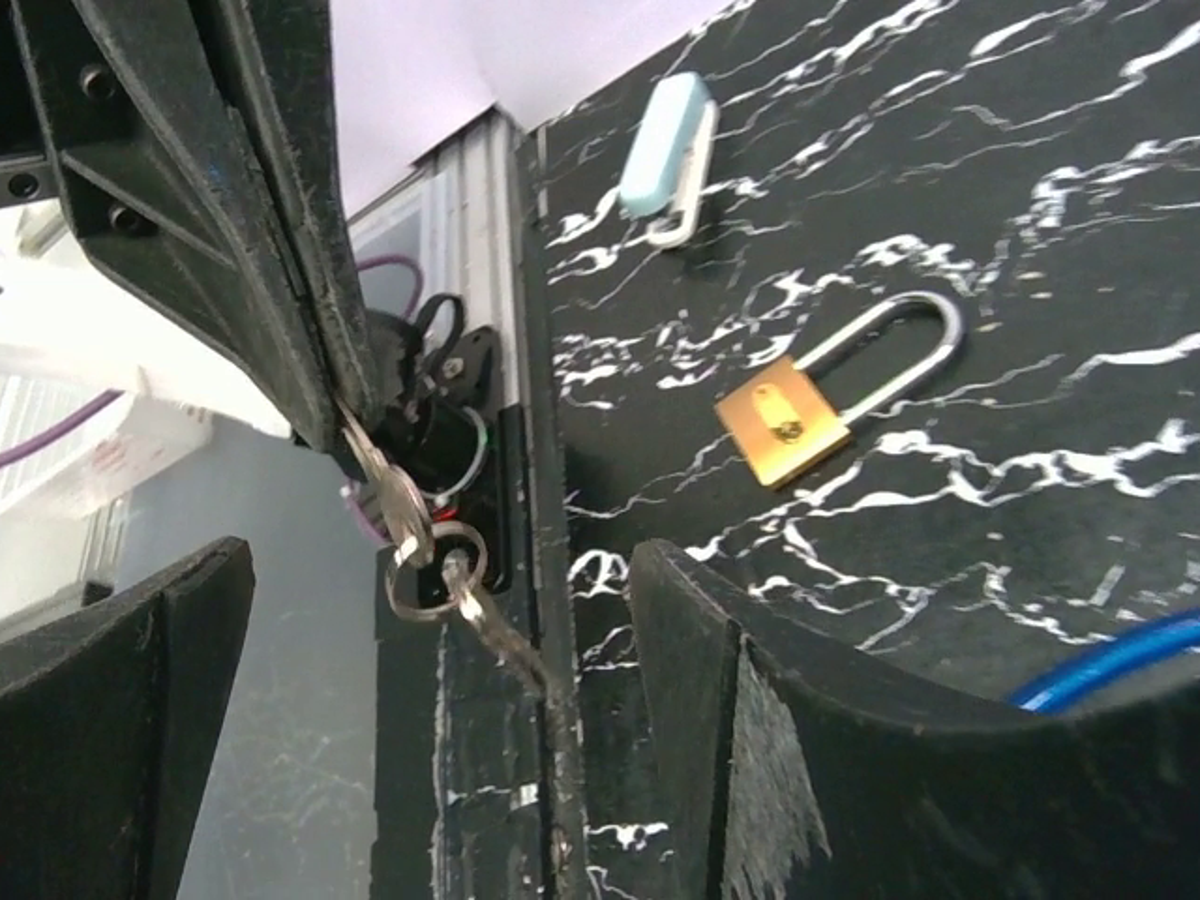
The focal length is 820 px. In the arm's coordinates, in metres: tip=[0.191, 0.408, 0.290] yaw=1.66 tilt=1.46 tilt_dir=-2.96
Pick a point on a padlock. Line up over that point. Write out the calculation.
Padlock: at (790, 417)
Where the gripper would land: (867, 769)
Error right in the picture ≈ 0.009 m (measured parallel to the ground, though from here the point appears left of the landing spot)
Error up in the picture ≈ 0.158 m
Picture right, in the arm's axes = (cos(yaw), sin(yaw)) = (cos(1.66), sin(1.66)) = (-0.089, 0.996)
Picture up, in the arm's axes = (-sin(yaw), cos(yaw)) = (-0.996, -0.089)
Move = error right × picture right + error up × picture up = 0.009 × (-0.089, 0.996) + 0.158 × (-0.996, -0.089) = (-0.158, -0.005) m
Target = tip + move = (0.191, 0.408) + (-0.158, -0.005) = (0.033, 0.403) m
Distance to move = √((-0.158)² + (-0.005)²) = 0.158 m
Lined up before moving (within 0.02 m)? 0.158 ≥ 0.02, so no
